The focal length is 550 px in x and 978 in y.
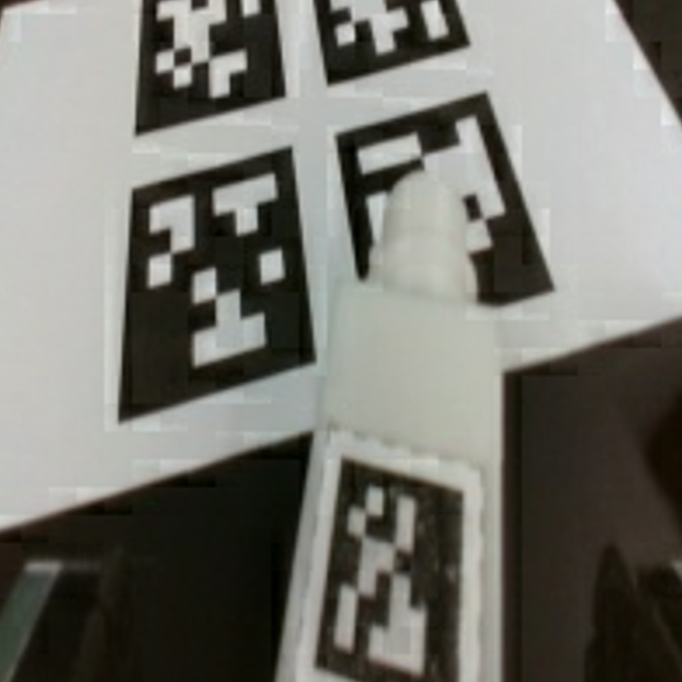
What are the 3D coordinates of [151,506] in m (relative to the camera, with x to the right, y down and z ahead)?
(-0.042, 0.020, 0.121)

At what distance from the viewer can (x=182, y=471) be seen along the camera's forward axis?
0.124m

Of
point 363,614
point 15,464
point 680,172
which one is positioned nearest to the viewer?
point 363,614

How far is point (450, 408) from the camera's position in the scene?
9.1 cm

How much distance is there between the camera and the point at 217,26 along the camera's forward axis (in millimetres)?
191

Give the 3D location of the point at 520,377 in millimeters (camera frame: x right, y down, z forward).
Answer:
(42, 5, 129)

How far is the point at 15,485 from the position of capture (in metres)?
0.125

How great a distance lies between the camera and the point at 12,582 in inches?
4.58

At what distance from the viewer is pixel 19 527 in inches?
4.76

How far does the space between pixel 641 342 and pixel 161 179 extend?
131 mm

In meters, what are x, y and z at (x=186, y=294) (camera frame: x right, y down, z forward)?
(-0.041, -0.007, 0.144)

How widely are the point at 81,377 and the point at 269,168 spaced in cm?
6.0

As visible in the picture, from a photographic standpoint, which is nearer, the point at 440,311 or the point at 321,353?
the point at 440,311

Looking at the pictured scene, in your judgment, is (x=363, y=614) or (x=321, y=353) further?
(x=321, y=353)

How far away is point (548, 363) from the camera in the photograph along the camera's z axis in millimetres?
130

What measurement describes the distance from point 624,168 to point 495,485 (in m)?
0.096

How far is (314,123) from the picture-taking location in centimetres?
16.8

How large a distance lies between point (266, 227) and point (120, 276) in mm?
40

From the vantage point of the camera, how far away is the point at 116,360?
137 millimetres

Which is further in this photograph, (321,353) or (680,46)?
(680,46)

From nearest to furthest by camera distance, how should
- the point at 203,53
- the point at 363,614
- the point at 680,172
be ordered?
the point at 363,614 < the point at 680,172 < the point at 203,53

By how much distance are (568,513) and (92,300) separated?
0.120 metres

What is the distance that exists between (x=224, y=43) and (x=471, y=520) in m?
0.140
